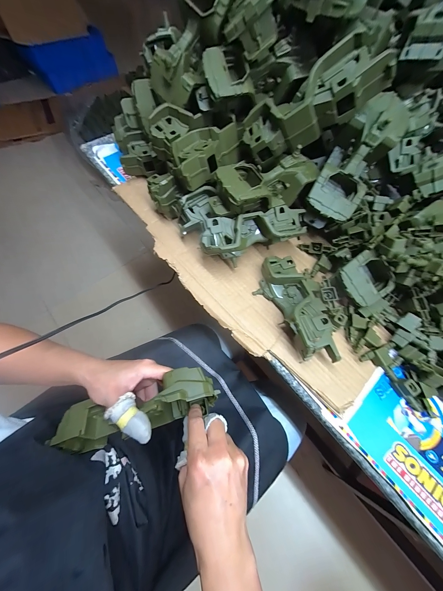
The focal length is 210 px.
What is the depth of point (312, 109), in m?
0.261
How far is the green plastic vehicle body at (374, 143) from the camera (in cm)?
32.1
